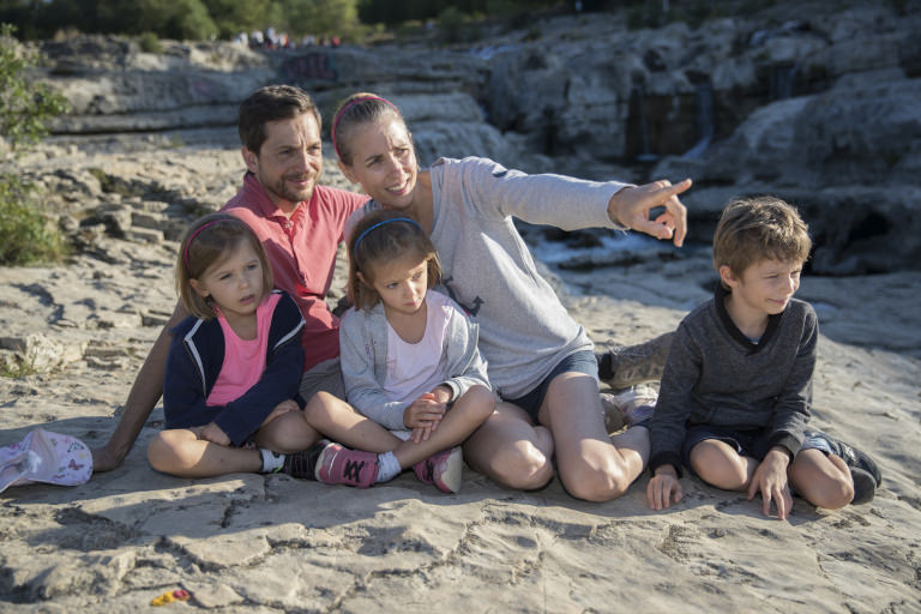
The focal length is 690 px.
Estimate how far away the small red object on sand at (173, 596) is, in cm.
171.4
